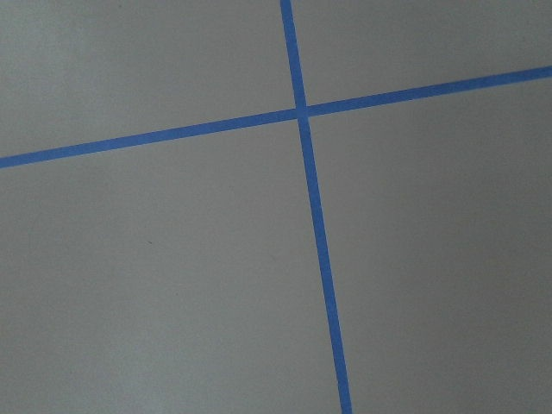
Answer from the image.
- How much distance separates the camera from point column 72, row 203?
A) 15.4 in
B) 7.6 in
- A
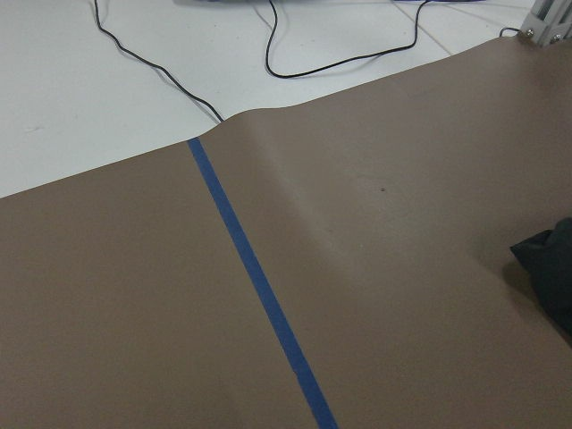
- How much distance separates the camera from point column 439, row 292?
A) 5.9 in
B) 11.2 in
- B
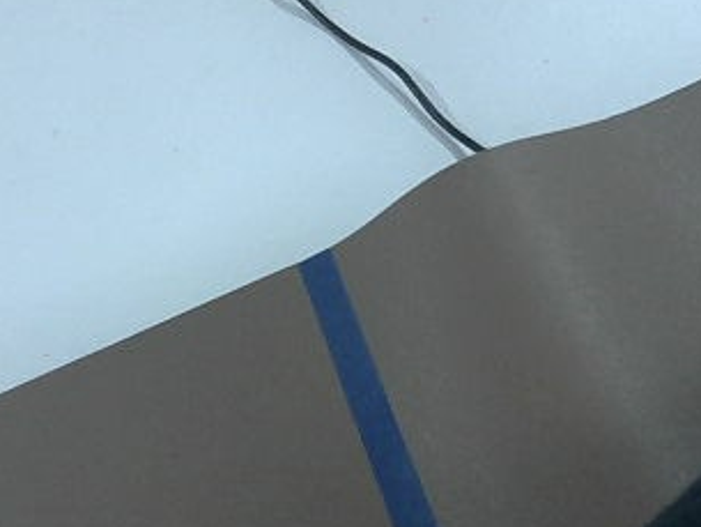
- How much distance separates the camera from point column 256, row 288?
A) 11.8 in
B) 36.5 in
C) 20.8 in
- A
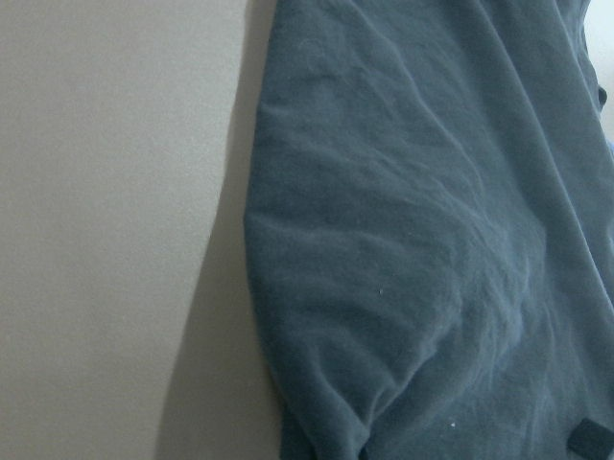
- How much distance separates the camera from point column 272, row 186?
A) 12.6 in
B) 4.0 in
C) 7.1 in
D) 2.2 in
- C
